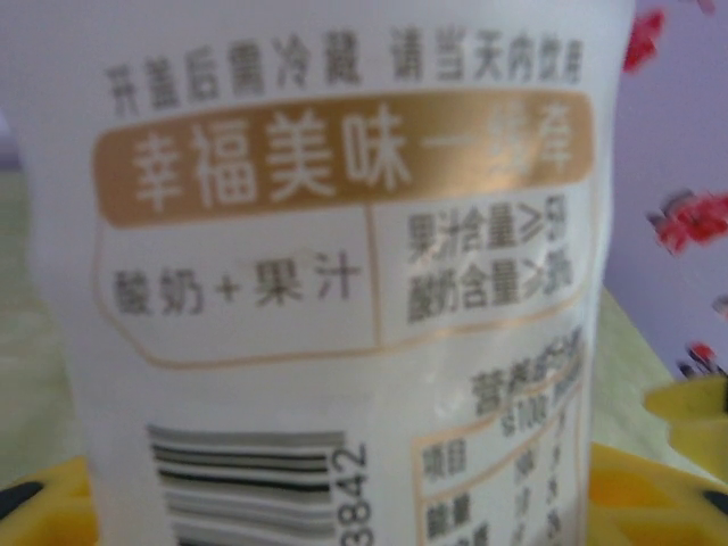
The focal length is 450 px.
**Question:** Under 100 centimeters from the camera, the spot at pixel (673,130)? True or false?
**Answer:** true

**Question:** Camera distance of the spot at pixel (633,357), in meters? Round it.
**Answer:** 0.65 meters

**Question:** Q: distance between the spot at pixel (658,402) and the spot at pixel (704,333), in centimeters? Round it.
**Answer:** 49 centimeters

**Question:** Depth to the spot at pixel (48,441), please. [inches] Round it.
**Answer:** 13 inches

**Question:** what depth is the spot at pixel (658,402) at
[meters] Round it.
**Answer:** 0.31 meters

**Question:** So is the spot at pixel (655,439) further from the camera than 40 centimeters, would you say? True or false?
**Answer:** true

